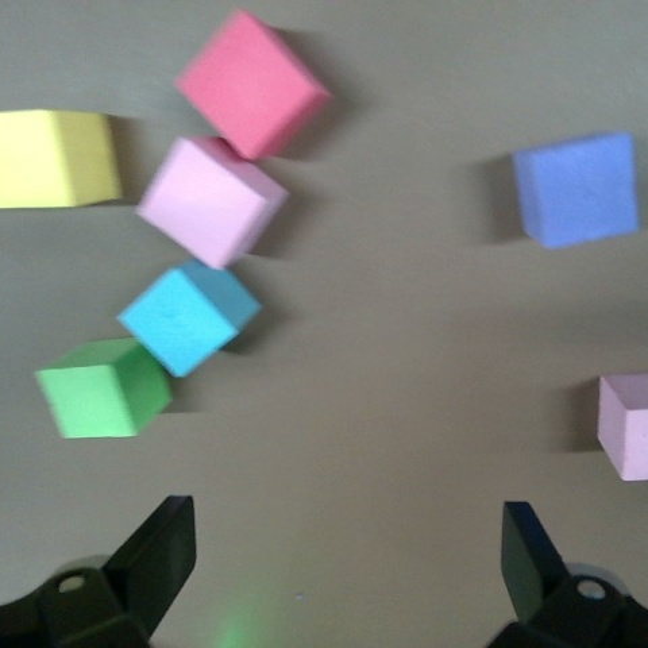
Going by the image alone, is the yellow-green block at pixel (29, 158) on the right or the left of the pale pink block at pixel (208, 196)?
left
which way vertically in the image should the gripper go to back away from the yellow-green block at pixel (29, 158), down or up?
down
